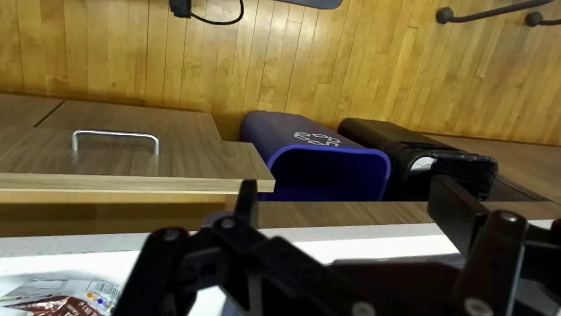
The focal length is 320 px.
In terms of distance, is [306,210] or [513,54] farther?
[513,54]

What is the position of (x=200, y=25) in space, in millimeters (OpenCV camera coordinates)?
(-267, -431, 1048)

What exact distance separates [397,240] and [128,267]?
1.217 feet

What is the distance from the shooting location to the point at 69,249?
1.188 ft

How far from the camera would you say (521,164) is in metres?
1.270

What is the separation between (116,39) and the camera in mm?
1000

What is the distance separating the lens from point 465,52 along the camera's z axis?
134.4cm

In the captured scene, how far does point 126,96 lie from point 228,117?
0.347 meters

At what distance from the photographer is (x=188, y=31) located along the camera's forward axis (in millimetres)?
1046

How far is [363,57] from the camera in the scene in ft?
4.053

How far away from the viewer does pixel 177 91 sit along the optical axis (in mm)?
1112

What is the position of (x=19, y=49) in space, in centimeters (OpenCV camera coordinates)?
(-77.1, -31.6, 94.1)

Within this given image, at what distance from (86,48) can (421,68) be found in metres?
1.218

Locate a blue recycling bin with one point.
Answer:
(324, 151)

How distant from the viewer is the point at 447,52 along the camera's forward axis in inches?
52.02

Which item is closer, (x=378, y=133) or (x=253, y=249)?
(x=253, y=249)

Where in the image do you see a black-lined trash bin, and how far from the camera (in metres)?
[464,169], 0.969 metres

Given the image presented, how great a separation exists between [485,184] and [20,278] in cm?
113.9

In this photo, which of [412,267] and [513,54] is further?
[513,54]
